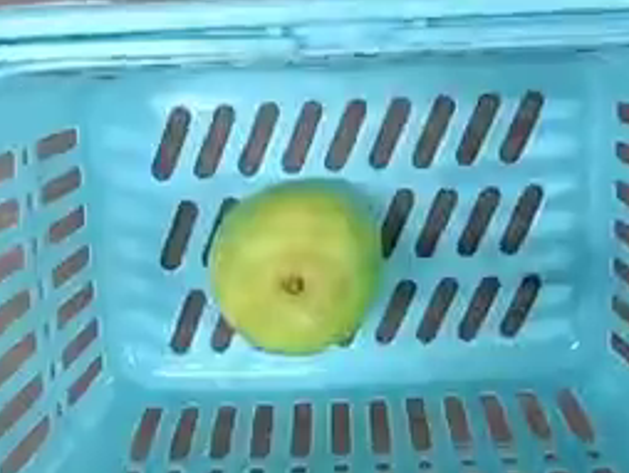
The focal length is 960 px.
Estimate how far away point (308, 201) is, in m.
0.440
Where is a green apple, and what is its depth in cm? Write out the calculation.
Position in the image: (293, 258)
Edges: (295, 182), (295, 352)
Span in the image = 352 - 182 = 170 px
Real span ≈ 7.9 cm
Depth = focal length · real span / span in the image = 960 · 7.9 / 170 = 44.6 cm
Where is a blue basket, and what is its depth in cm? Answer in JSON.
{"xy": [602, 162], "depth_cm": 47.8}
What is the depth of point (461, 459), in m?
0.439
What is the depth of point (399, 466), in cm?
43.6
